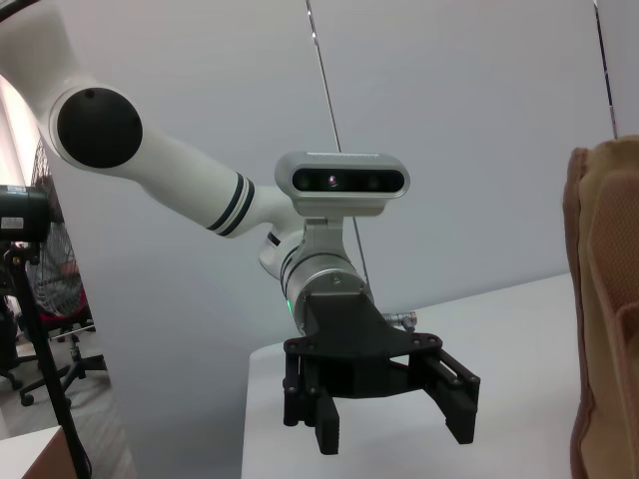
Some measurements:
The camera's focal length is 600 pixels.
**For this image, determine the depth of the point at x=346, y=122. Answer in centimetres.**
85.2 cm

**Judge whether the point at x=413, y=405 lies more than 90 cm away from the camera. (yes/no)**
no

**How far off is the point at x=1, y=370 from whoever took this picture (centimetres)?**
299.7 cm

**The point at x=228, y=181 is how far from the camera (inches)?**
20.9 in

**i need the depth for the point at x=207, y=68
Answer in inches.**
32.6 in

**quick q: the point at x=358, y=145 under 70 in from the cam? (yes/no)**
yes

